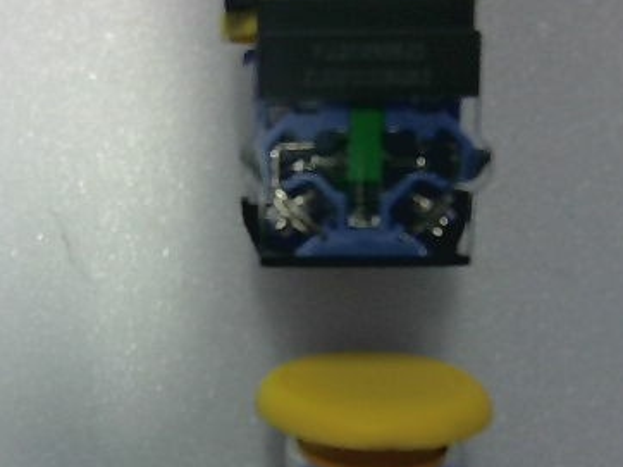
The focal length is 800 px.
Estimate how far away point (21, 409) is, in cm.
15.5
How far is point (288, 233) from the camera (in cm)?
12.5
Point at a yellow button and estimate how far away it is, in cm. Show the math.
Position in the image: (343, 400)
Edges: (257, 402), (489, 402)
Span in pixels = 489 - 257 = 232 px
Physical span ≈ 3.9 cm
Depth = focal length × physical span / span in pixels = 800 × 3.9 / 232 = 13.4 cm
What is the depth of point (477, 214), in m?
0.149
